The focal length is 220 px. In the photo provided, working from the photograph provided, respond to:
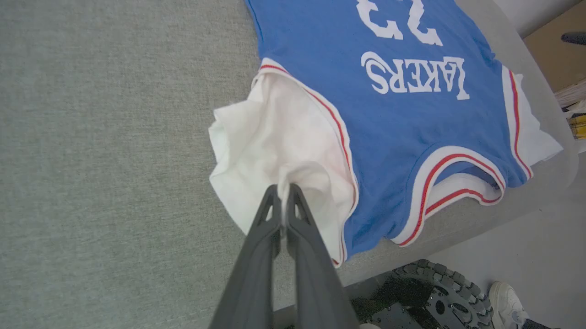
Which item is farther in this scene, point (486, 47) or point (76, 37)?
point (486, 47)

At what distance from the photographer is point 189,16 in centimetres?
16.5

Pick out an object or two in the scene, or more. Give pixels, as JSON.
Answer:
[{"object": "cardboard box", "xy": [554, 55]}]

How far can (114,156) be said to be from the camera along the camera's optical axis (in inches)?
5.11

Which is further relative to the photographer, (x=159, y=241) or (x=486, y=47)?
(x=486, y=47)

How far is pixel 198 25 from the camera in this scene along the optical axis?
166mm

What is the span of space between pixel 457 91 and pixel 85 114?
346 millimetres

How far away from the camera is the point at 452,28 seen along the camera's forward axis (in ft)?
0.949

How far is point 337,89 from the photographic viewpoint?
184 mm

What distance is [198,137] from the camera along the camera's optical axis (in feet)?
0.490

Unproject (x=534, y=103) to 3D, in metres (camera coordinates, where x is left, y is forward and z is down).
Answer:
(-0.467, 0.403, -0.140)

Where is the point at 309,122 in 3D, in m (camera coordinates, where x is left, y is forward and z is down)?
(-0.012, 0.161, -0.038)

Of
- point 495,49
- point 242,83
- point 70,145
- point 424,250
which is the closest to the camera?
point 70,145

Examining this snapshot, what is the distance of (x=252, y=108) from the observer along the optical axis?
140 millimetres

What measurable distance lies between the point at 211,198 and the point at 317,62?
13.7 cm

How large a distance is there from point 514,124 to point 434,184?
195 millimetres

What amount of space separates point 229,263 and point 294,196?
0.274 feet

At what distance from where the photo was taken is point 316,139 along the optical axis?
0.524 ft
